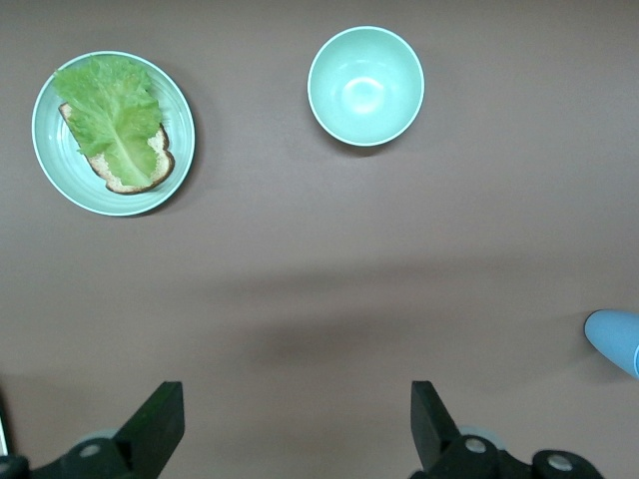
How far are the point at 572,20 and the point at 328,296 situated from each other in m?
0.48

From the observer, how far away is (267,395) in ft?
1.80

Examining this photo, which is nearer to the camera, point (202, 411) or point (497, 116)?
point (497, 116)

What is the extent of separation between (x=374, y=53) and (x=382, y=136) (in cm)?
10.1

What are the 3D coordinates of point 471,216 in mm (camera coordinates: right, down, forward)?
(202, -38, 523)

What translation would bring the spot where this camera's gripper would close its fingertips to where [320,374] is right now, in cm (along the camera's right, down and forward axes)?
(0.8, 12.3, 38.1)

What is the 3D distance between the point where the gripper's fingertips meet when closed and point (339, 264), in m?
0.37

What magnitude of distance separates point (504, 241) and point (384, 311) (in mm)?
190

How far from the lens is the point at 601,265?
0.53 metres

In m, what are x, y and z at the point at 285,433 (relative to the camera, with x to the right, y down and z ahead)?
(-0.054, 0.274, 0.556)

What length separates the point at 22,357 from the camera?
535mm

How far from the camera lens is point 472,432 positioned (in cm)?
56.0

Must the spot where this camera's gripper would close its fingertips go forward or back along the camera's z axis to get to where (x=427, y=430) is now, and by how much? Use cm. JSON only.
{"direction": "back", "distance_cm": 4.1}

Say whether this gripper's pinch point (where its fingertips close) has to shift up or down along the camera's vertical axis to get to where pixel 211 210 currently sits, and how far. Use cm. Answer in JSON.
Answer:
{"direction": "up", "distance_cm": 10.7}

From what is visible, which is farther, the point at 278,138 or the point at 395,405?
the point at 395,405

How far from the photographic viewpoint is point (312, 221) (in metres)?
0.52

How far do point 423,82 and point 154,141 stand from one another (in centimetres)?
33.9

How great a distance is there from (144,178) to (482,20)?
0.47 metres

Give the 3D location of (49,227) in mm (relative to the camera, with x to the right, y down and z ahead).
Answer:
(-367, -23, 514)

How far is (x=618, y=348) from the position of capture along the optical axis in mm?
477

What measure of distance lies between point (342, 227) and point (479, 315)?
0.23 metres

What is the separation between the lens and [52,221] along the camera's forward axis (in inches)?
20.22

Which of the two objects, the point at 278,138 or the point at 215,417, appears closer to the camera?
the point at 278,138

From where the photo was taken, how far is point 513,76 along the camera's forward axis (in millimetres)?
502

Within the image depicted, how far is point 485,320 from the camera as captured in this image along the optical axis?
0.54 m
